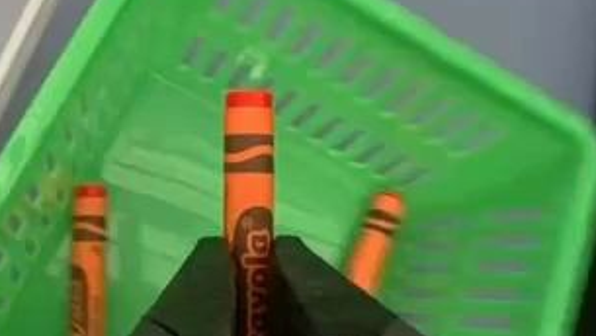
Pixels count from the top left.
camera range to the crayon at column 245, row 241 (meters) = 0.099
camera range to the surface at column 264, row 335 (meters) = 0.097
camera range to the surface at column 307, row 178 (meters) = 0.185
camera range to the surface at column 88, row 219 (meters) = 0.149
camera range to the surface at column 510, row 319 (meters) = 0.148
camera range to the surface at column 288, row 84 (meters) = 0.167
the surface at column 59, row 319 camera range (meters) = 0.149
the surface at column 446, row 83 range from camera (meters) = 0.151
